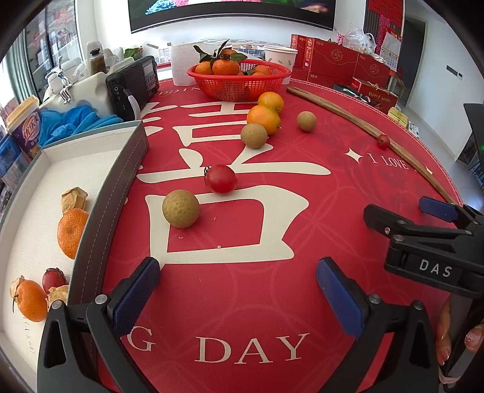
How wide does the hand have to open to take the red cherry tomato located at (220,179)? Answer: 0.9 in
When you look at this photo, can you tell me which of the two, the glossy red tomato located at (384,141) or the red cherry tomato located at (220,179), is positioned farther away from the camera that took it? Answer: the glossy red tomato
